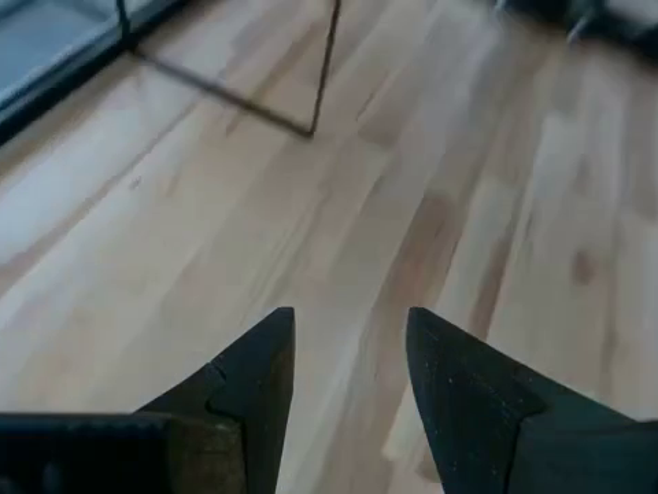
* **depth to the shelf leg near x=324, y=69:** 46.0 centimeters
* **depth at point x=451, y=277:** 36.3 centimeters
* **point x=357, y=342 observed depth:** 31.8 centimeters
* **range to point x=269, y=239:** 34.9 centimeters
* **nearer item, point x=469, y=420 vs point x=335, y=298:** point x=469, y=420
* **distance from camera to point x=377, y=369:** 31.0 centimeters
* **point x=298, y=98 depth from viewpoint:** 44.4 centimeters
